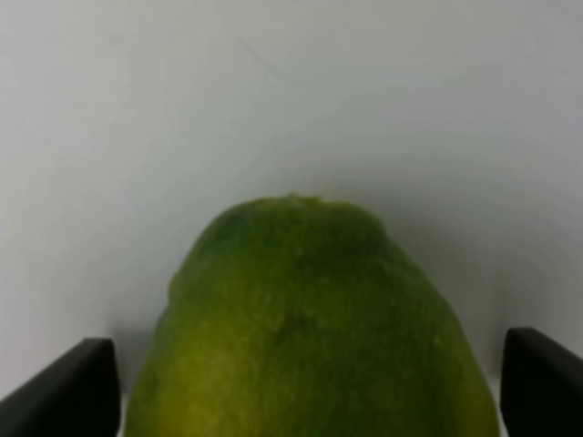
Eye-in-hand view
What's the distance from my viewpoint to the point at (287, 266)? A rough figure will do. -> It's 8 cm away.
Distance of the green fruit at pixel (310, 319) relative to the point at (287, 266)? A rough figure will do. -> That's roughly 1 cm.
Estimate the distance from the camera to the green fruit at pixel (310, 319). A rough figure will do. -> 8 cm.
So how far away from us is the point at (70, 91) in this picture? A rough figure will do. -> Its depth is about 12 cm.
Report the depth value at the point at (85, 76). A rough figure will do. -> Approximately 12 cm.
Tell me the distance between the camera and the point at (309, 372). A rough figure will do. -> Somewhere near 8 cm.
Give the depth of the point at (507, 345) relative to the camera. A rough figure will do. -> Its depth is about 12 cm.
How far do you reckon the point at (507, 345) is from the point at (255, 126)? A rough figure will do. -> Close to 7 cm.
